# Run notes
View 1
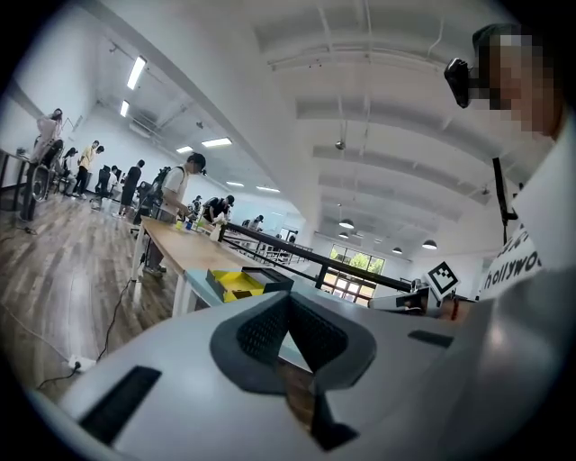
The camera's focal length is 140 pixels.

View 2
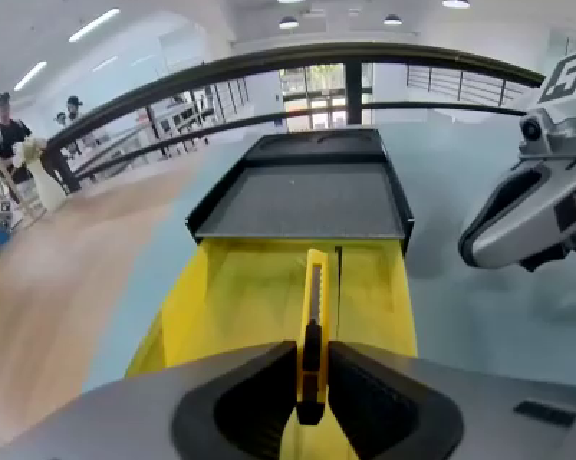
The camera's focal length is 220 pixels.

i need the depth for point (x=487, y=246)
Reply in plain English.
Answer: 0.10 m.
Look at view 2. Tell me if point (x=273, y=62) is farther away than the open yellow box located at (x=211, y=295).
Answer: yes
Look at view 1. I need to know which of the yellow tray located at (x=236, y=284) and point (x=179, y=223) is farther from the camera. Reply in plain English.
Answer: Point (x=179, y=223) is further away.
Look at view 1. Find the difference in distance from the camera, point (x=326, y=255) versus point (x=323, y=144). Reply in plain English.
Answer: by 2.80 m
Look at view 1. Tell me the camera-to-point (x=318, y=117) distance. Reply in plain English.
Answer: Looks like 2.21 m.
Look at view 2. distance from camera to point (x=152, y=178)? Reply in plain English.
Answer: Depth: 0.56 m.
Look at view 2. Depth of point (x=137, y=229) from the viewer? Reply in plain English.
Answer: Roughly 0.37 m from the viewpoint.
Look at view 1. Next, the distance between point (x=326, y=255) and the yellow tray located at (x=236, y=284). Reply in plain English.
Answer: It's about 5.89 m.
